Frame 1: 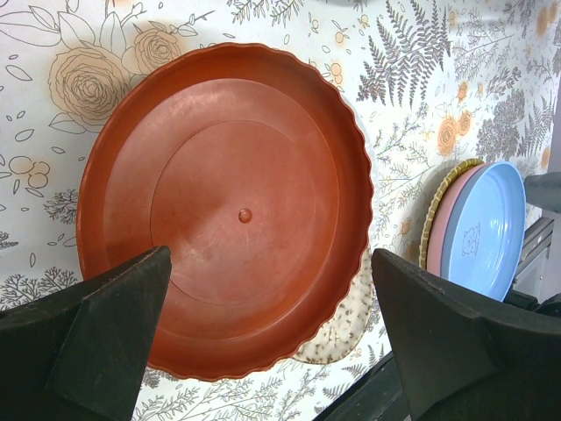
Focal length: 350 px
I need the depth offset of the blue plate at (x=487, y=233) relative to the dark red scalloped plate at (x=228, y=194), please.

Relative to the dark red scalloped plate at (x=228, y=194), the blue plate at (x=487, y=233) is further back by 24.6 centimeters.

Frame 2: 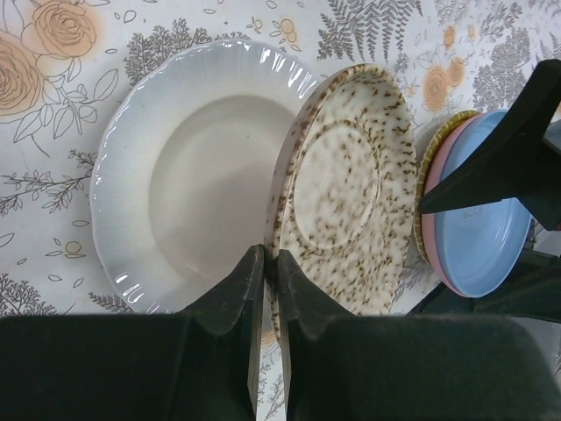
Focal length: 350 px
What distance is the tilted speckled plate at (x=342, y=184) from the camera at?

From where the picture was taken, the tilted speckled plate at (x=342, y=184) is about 17.1 centimeters away.

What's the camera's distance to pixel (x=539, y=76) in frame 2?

Pixel (x=539, y=76) in frame 2 has a depth from the camera of 20.8 centimeters.

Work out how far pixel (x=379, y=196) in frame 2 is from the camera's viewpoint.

From where the picture was taken, pixel (x=379, y=196) in frame 2 is about 19.3 centimeters away.

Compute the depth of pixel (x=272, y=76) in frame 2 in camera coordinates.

Relative to the camera, pixel (x=272, y=76) in frame 2 sits at a depth of 20.8 centimeters.

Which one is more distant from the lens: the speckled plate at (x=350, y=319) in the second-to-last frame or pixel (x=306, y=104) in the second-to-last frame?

Of the speckled plate at (x=350, y=319) in the second-to-last frame and pixel (x=306, y=104) in the second-to-last frame, the camera is farther from the speckled plate at (x=350, y=319) in the second-to-last frame.

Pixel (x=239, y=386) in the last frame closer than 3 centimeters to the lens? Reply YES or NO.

NO

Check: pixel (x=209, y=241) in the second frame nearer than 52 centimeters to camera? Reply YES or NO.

YES

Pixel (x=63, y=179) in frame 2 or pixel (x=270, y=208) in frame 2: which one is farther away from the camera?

In terms of distance to the camera, between pixel (x=63, y=179) in frame 2 and pixel (x=270, y=208) in frame 2 the larger belongs to pixel (x=63, y=179) in frame 2.

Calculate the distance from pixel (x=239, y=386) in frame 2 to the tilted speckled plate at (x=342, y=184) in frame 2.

The actual distance between pixel (x=239, y=386) in frame 2 and the tilted speckled plate at (x=342, y=184) in frame 2 is close to 11.9 centimeters.

